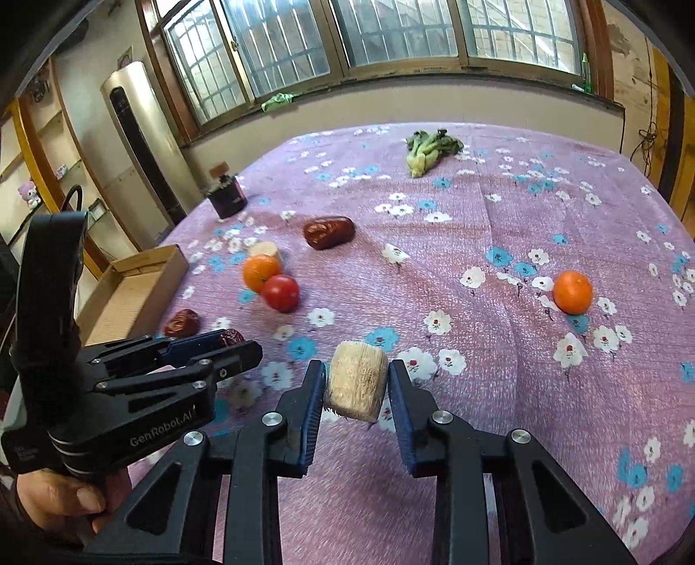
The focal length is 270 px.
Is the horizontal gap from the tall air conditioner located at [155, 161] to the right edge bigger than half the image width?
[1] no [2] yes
2
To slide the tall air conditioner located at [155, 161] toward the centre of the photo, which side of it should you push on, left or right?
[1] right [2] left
2
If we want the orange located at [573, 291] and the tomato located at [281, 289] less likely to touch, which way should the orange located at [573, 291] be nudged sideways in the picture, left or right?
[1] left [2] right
2
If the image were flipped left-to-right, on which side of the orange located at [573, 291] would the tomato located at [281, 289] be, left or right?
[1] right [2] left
1
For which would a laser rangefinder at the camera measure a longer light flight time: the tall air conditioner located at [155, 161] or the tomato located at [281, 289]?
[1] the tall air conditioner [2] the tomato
1
